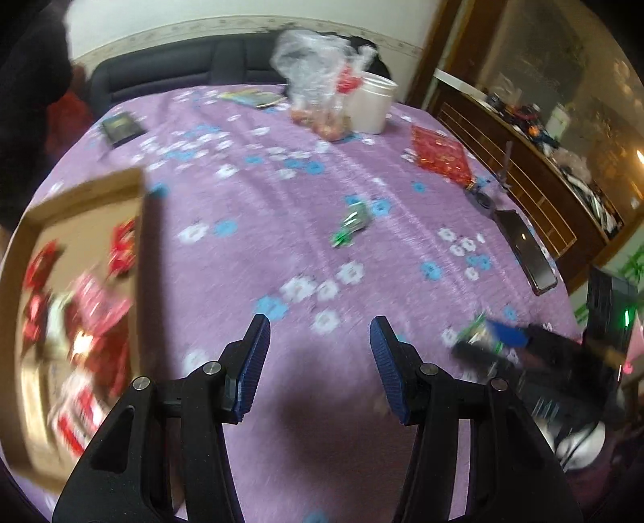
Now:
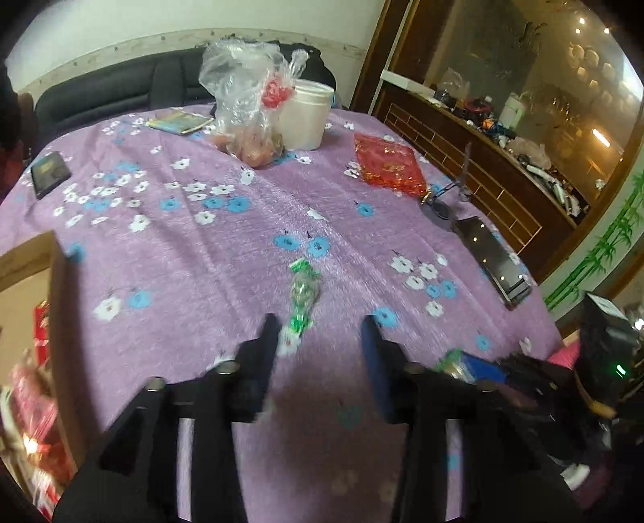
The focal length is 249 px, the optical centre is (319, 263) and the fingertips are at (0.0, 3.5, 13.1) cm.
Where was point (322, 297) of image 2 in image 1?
[381, 245]
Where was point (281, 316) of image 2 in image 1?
[348, 253]
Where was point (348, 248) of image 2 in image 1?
[406, 210]
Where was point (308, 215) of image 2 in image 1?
[374, 181]
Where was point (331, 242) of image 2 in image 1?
[392, 204]
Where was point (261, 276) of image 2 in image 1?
[333, 222]
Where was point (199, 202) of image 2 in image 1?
[281, 161]
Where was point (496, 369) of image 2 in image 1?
[519, 334]
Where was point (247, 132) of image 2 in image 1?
[322, 111]
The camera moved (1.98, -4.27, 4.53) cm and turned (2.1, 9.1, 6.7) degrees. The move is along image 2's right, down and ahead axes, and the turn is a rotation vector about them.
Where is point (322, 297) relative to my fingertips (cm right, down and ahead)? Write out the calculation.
Match in image 1: (381, 245)
Lens distortion: small
Corrected for the turn = (381, 245) rotated by (-2.1, -9.1, -6.7) degrees = (338, 250)
Disparity in y = 250 - 297 = -47 px
Pixels from centre = 250 - 263 = -13 px
Depth = (focal length × move down - pixels from centre × move ahead) / disparity = (249 × (-4.27) - (-13) × 4.53) / (-47) = (-1063.23 - (-58.89)) / (-47) = -1004.34 / (-47) = 21.4 cm
Right of the camera = (x - centre x) × depth / focal length = (322 - 319) × 21.4 / 249 = 0.3 cm
Down from the camera = (y - centre y) × depth / focal length = (297 - 263) × 21.4 / 249 = 2.9 cm
From the fingertips = (right, down, depth) - fingertips = (0.3, 2.9, 21.4) - (0.0, 3.5, 13.1) = (0.3, -0.6, 8.3) cm
Would the fingertips close on that exact spot? no
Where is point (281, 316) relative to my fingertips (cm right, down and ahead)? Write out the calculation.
Match in image 1: (348, 253)
Lens distortion: small
Corrected for the turn = (348, 253) rotated by (-2.1, -9.1, -6.7) degrees = (308, 261)
Disparity in y = 261 - 316 = -55 px
Pixels from centre = 261 - 263 = -2 px
Depth = (focal length × move down - pixels from centre × move ahead) / disparity = (249 × (-4.27) - (-2) × 4.53) / (-55) = (-1063.23 - (-9.06)) / (-55) = -1054.17 / (-55) = 19.2 cm
Right of the camera = (x - centre x) × depth / focal length = (281 - 319) × 19.2 / 249 = -2.9 cm
Down from the camera = (y - centre y) × depth / focal length = (316 - 263) × 19.2 / 249 = 4.1 cm
From the fingertips = (right, down, depth) - fingertips = (-2.9, 4.1, 19.2) - (0.0, 3.5, 13.1) = (-2.9, 0.6, 6.1) cm
Would the fingertips close on that exact spot? no
